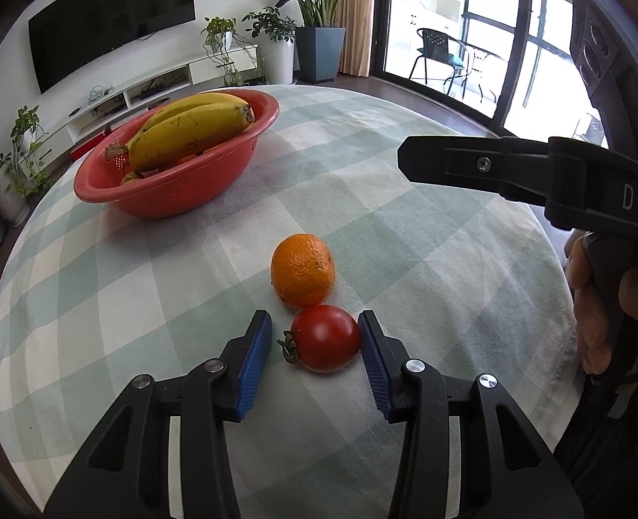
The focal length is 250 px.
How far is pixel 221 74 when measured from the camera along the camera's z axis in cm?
134.0

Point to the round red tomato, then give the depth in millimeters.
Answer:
[325, 338], 104 millimeters

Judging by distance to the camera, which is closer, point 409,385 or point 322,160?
point 409,385

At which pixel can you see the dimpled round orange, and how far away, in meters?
[302, 270], 0.116 meters

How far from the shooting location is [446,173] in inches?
3.25

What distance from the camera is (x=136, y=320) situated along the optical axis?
0.410 feet

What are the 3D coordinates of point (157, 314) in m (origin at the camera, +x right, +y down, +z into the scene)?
(-0.098, 0.034, 0.129)

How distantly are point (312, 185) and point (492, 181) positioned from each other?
0.479ft

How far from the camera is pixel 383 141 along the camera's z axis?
9.69 inches

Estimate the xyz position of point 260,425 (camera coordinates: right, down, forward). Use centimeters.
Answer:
(-2.7, 7.8, 9.8)

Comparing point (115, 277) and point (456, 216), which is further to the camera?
point (456, 216)

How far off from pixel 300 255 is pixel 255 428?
87 millimetres

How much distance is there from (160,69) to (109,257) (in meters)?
1.947

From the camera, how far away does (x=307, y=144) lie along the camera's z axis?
9.32 inches

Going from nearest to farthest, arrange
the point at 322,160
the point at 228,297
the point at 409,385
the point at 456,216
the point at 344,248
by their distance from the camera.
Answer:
the point at 409,385 → the point at 228,297 → the point at 344,248 → the point at 456,216 → the point at 322,160

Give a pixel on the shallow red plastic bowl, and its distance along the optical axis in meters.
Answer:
(186, 192), 0.152 meters

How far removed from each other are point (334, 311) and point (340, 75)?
266.5 cm

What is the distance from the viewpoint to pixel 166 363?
11.2cm

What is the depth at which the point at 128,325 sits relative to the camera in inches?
4.80

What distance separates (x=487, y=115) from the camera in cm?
146.3

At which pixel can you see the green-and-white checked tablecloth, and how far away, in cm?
(424, 253), 15.9 cm
